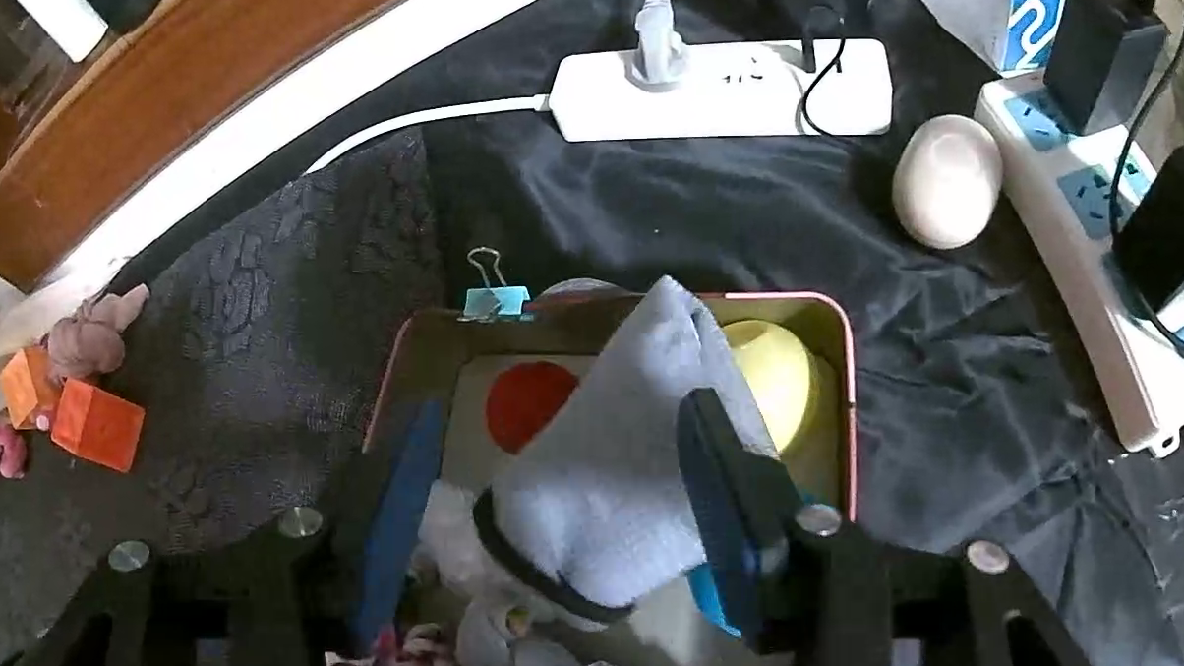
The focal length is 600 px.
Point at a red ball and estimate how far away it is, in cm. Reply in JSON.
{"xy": [527, 396], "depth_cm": 24.0}
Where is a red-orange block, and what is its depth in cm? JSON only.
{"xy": [95, 423], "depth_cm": 31.7}
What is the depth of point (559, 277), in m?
0.30
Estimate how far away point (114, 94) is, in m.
0.36
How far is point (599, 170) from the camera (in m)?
0.33
